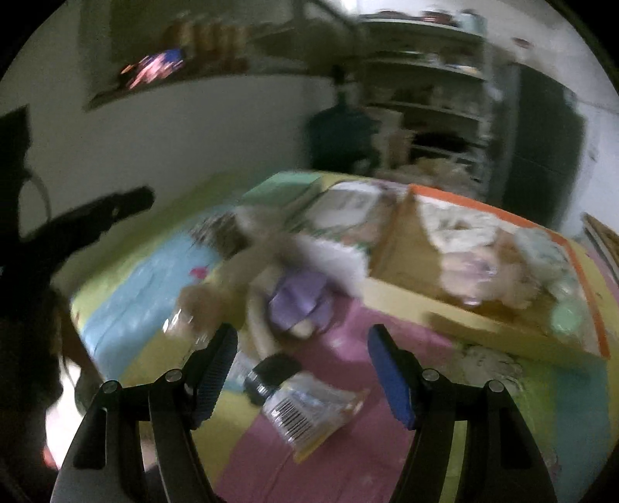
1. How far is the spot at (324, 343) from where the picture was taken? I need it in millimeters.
178
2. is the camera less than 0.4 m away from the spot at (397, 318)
yes
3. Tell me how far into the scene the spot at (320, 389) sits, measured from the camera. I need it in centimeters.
12.8
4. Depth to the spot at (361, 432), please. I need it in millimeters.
122
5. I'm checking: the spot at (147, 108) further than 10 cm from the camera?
yes
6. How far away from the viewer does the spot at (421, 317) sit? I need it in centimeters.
16.9
